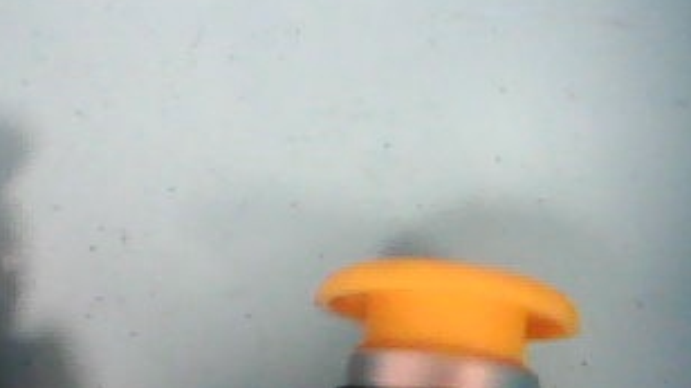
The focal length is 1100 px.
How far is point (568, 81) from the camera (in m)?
0.206
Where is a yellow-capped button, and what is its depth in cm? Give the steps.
Position in the image: (420, 303)
Edges: (317, 295), (578, 322)
Apparent size = √((578 − 317)² + (322 − 295)²) = 262 px
Actual size ≈ 3.9 cm
Distance = focal length × actual size / apparent size = 1100 × 3.9 / 262 = 16.4 cm
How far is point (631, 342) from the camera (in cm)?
19.6
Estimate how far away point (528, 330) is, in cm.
16.6
